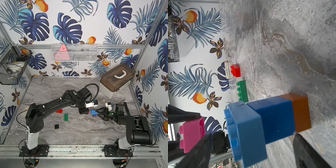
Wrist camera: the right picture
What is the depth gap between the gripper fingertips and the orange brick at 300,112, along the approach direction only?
28mm

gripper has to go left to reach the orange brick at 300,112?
no

